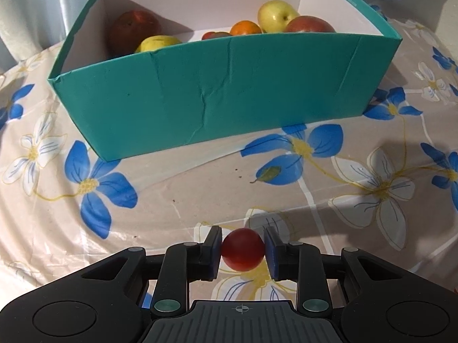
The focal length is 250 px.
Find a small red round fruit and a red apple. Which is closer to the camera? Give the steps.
Small red round fruit: at (243, 248), depth ≈ 13.2 cm
Red apple: at (132, 26), depth ≈ 24.4 cm
Compare the depths: 13.2 < 24.4
Closer: small red round fruit
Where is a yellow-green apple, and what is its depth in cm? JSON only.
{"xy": [274, 14], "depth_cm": 27.2}
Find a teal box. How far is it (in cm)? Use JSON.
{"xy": [190, 92], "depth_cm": 17.2}
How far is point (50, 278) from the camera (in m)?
0.161
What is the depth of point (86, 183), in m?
0.208
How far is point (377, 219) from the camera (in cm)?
20.2
